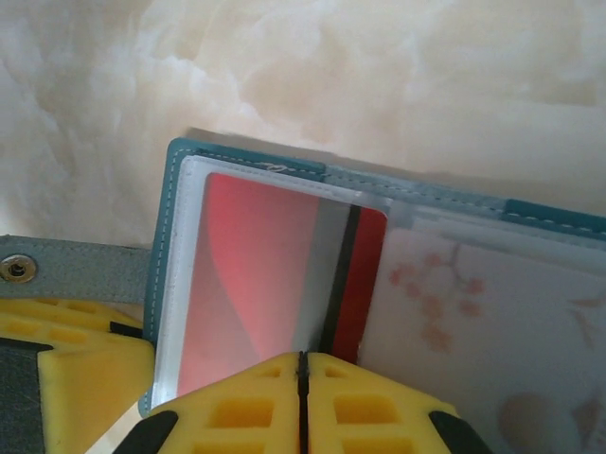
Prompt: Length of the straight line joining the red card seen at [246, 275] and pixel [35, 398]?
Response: approximately 62 mm

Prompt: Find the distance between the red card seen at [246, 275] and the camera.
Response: approximately 106 mm

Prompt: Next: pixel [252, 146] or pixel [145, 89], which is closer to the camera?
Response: pixel [252, 146]

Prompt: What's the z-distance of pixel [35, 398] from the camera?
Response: approximately 95 mm

